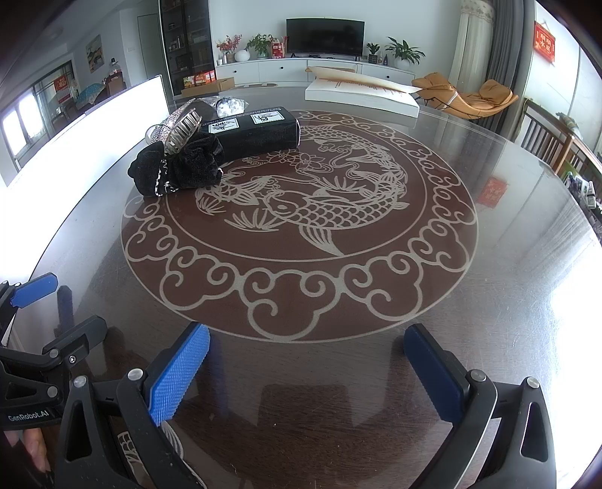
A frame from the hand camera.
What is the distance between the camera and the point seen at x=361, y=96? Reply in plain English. The estimated depth of the point seen at x=361, y=96 from the camera is 12.8in.
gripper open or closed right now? Open, jaws wide apart.
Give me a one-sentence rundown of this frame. A gripper with blue pads is over a shiny dark round table with a fish design, with a black box and some accessories on it and a living room with a TV behind.
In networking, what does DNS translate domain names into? IP addresses
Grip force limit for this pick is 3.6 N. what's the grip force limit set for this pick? The grip force limit is 3.6 N.
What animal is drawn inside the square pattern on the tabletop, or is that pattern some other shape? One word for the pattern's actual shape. Circular
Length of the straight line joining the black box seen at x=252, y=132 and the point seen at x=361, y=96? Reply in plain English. The segment joining the black box seen at x=252, y=132 and the point seen at x=361, y=96 has a length of 10.0in.
